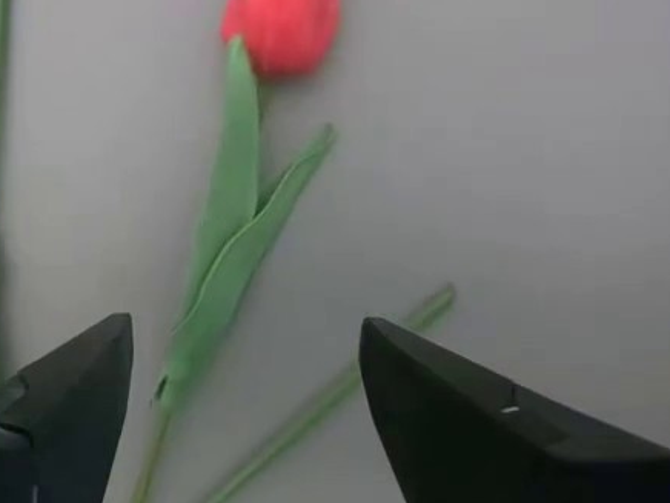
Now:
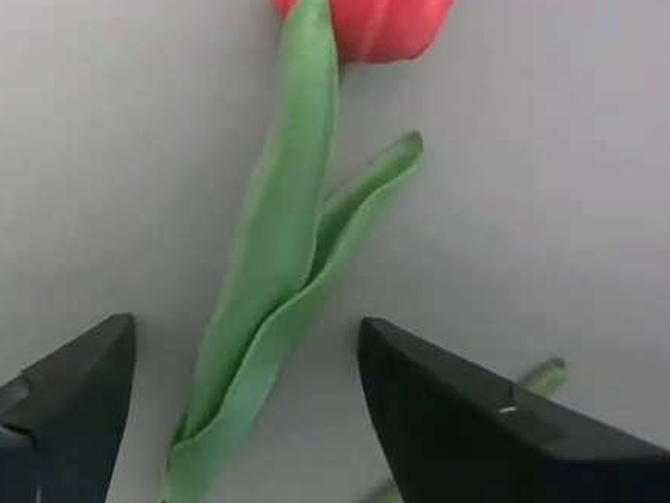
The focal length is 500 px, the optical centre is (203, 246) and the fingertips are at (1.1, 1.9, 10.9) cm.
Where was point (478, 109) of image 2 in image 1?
[371, 106]
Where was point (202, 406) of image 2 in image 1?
[187, 303]
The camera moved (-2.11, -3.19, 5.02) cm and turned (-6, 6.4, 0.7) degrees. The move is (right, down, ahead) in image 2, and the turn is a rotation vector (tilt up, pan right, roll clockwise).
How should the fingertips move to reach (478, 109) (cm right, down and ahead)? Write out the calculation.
In image 1: (371, 106)
Lens distortion: small
Without the rotation = (371, 106) rotated by (6, -6.4, -0.7) degrees = (314, 51)
Shift in x = 314 - 478 = -164 px
Pixels from centre = 314 - 203 = 111 px
Depth = (focal length · move right - pixels from centre · move ahead) / shift = (500 · (-2.11) - 111 · 5.02) / (-164) = (-1055 - 557.22) / (-164) = -1612.22 / (-164) = 9.8 cm
Right of the camera = (x - centre x) · depth / focal length = (478 - 203) · 9.8 / 500 = 5.4 cm
Down from the camera = (y - centre y) · depth / focal length = (109 - 246) · 9.8 / 500 = -2.7 cm
Offset = (right, down, depth) - fingertips = (5.4, -2.7, 9.8) - (1.1, 1.9, 10.9) = (4.3, -4.6, -1.1) cm
Would closing now pinch that exact spot? no
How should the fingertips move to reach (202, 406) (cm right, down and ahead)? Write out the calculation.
In image 1: (187, 303)
Lens distortion: small
Without the rotation = (187, 303) rotated by (6, -6.4, -0.7) degrees = (131, 251)
Shift in y = 251 - 406 = -155 px
Pixels from centre = 251 - 246 = 5 px
Depth = (focal length · move down - pixels from centre · move ahead) / shift = (500 · (-3.19) - 5 · 5.02) / (-155) = (-1595 - 25.1) / (-155) = -1620.1 / (-155) = 10.5 cm
Right of the camera = (x - centre x) · depth / focal length = (202 - 203) · 10.5 / 500 = 0.0 cm
Down from the camera = (y - centre y) · depth / focal length = (406 - 246) · 10.5 / 500 = 3.4 cm
Offset = (right, down, depth) - fingertips = (0.0, 3.4, 10.5) - (1.1, 1.9, 10.9) = (-1.1, 1.5, -0.4) cm
Would closing now pinch that exact spot? maybe
